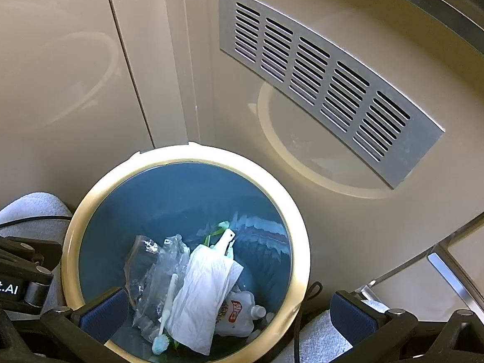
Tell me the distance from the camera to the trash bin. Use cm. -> approximately 45.6 cm
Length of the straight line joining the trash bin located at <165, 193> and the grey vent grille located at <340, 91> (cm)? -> approximately 30.2 cm
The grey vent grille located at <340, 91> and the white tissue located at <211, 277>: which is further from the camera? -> the white tissue
